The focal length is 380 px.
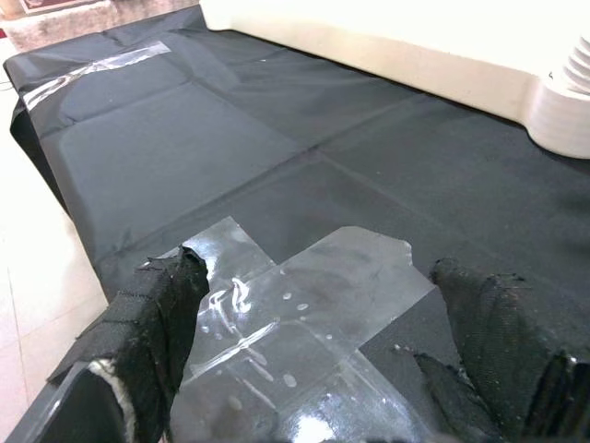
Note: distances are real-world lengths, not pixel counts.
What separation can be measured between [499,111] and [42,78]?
19.29 inches

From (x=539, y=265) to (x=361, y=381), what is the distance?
0.313 ft

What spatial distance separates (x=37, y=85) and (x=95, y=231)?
31.2cm

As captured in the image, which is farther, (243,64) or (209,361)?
(243,64)

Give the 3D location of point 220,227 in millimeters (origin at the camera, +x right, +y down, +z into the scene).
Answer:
(-45, 3, 216)

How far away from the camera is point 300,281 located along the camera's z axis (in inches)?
7.00

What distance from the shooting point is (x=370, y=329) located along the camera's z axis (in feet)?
0.500

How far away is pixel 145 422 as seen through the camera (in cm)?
6.8

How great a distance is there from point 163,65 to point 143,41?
0.382ft

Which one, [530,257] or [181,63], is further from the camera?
[181,63]

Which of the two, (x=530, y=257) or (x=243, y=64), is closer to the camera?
(x=530, y=257)

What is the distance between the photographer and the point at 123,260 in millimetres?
206

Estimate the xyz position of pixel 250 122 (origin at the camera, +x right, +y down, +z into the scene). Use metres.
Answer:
(-0.040, -0.082, 0.308)

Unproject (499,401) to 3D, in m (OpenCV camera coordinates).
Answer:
(0.040, 0.036, 0.075)

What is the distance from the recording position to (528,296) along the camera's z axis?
72mm

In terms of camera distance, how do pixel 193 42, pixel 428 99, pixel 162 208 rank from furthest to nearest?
pixel 193 42 > pixel 428 99 > pixel 162 208

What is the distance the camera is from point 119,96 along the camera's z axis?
0.374 metres

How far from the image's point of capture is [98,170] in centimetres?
28.2

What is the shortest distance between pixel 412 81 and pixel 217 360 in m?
0.266

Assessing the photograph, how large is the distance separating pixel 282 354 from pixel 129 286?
0.283ft

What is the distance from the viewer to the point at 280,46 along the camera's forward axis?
0.431 metres

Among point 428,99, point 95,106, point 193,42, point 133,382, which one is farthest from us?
point 193,42

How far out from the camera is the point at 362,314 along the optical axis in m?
0.158
